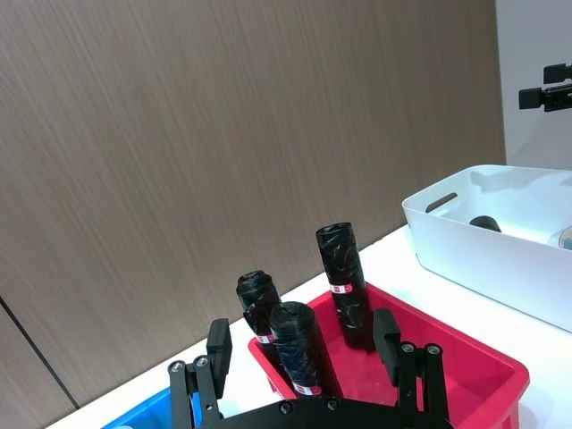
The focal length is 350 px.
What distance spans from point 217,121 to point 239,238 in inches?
7.45

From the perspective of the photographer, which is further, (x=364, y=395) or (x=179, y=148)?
(x=179, y=148)

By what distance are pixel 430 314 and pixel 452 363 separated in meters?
0.129

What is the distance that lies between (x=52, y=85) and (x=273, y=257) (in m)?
0.403

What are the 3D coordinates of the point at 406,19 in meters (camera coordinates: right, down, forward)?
(0.220, -0.352, 0.648)

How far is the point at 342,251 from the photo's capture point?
423 mm

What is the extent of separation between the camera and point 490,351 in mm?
320

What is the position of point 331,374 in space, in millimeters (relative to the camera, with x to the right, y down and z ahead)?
(40, 150, 319)

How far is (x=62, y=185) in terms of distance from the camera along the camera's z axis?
1.494 ft

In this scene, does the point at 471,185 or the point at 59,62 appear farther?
the point at 471,185

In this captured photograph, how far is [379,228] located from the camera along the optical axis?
0.718 metres

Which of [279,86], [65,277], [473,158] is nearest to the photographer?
[65,277]

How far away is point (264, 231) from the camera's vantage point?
0.601 metres

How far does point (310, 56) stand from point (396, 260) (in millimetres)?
386

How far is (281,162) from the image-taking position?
0.590m

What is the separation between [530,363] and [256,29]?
0.559 m

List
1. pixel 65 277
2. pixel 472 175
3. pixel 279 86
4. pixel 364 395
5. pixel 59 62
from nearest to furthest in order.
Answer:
1. pixel 364 395
2. pixel 59 62
3. pixel 65 277
4. pixel 279 86
5. pixel 472 175

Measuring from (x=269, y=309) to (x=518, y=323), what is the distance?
0.309 metres

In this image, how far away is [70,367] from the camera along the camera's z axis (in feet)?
1.635

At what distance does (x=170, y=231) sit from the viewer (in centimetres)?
52.9

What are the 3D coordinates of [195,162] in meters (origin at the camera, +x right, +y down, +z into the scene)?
(-0.138, -0.070, 0.527)

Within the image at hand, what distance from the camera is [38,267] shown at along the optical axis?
1.508 ft

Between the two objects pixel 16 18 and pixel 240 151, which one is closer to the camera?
pixel 16 18
